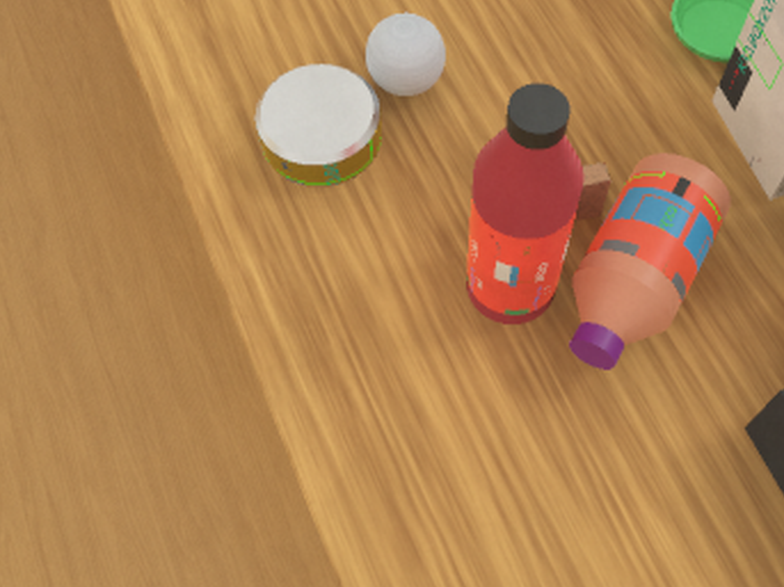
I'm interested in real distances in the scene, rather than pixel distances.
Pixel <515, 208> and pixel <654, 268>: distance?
112 mm.
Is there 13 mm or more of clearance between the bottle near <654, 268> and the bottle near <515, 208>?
No.
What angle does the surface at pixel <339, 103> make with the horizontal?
0°.
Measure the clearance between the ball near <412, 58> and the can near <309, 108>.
8 mm.
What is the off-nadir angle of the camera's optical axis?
27°.
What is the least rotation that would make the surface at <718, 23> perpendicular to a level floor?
90°.
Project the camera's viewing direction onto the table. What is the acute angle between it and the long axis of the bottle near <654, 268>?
36°.
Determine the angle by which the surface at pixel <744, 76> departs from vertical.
0°.
